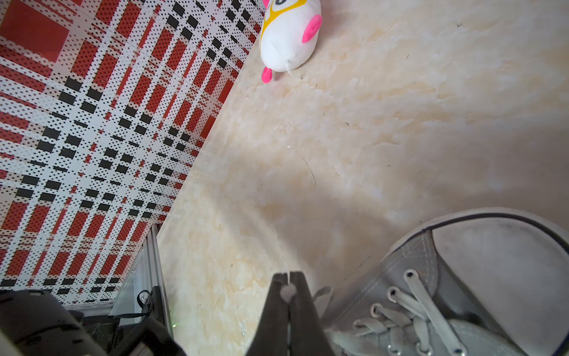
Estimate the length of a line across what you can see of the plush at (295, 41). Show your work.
Physical size ≈ 9.3 cm
Edges: (259, 41), (316, 41)
Apparent size = 316 - 259 = 57 px
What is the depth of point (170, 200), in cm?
62.5
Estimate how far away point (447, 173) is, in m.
0.173
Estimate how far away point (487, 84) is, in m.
0.174
